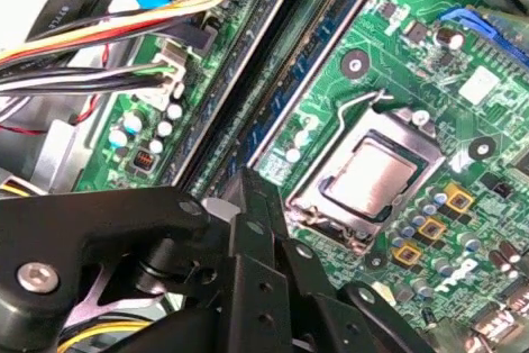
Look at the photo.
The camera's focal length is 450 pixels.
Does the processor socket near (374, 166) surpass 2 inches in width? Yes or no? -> Yes.
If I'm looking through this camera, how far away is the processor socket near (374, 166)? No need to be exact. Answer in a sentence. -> In this image, the depth of the processor socket near (374, 166) is roughly 8 inches.
